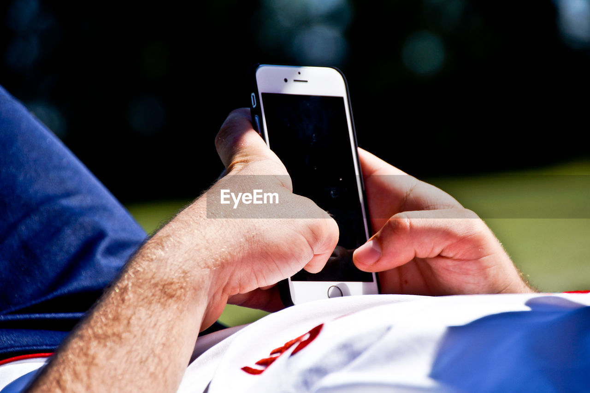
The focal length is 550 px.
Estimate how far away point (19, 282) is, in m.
0.29
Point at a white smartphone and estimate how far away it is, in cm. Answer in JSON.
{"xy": [315, 167], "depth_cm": 30.7}
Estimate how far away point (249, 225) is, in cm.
23.6
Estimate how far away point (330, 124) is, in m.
0.32
